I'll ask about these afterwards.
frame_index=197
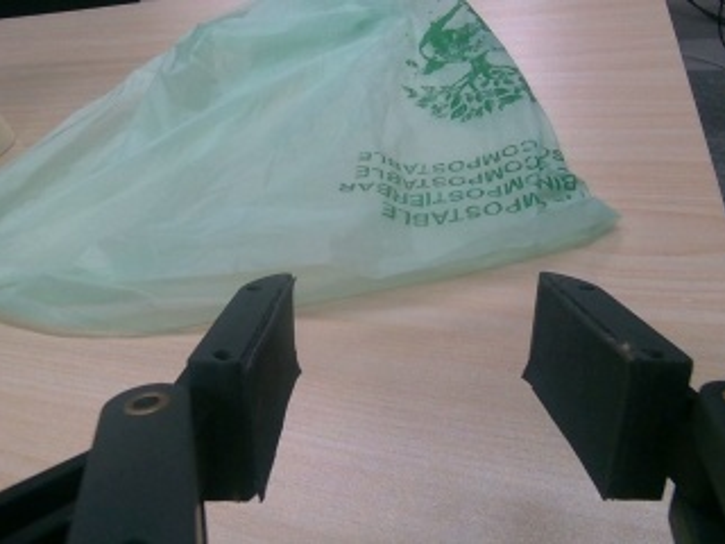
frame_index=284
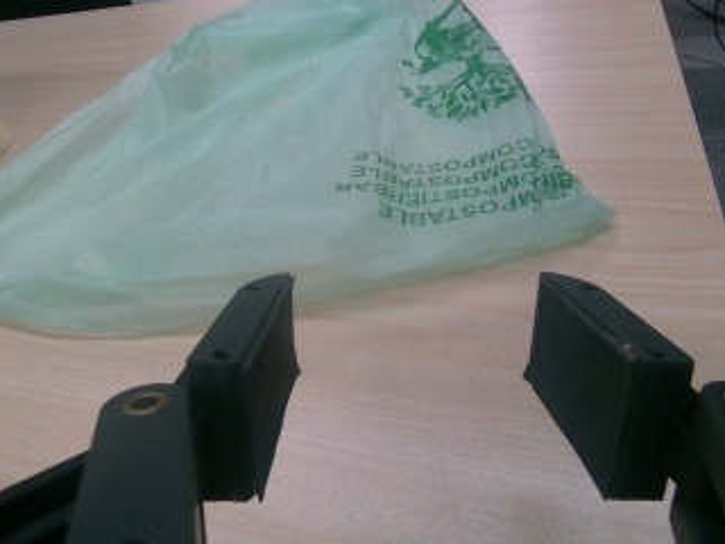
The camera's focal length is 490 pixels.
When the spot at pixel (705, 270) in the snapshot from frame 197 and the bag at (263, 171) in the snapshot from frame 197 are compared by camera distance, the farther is the bag at (263, 171) in the snapshot from frame 197.
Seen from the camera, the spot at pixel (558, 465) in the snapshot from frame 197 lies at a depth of 13.9 cm.
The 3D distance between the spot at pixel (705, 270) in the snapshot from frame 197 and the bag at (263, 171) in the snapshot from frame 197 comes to 20.9 cm.
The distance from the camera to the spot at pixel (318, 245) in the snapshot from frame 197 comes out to 22.2 cm.
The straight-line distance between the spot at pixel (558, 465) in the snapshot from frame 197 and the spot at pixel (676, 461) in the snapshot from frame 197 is 7.5 cm.
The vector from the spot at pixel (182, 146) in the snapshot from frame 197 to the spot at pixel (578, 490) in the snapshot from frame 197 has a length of 27.3 cm.
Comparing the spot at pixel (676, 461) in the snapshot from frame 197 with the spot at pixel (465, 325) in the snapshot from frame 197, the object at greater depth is the spot at pixel (465, 325) in the snapshot from frame 197.
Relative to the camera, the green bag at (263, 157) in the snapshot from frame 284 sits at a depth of 28.0 cm.
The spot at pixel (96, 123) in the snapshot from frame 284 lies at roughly 31.7 cm from the camera.
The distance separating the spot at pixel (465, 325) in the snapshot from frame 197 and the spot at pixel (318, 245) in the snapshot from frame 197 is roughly 7.8 cm.
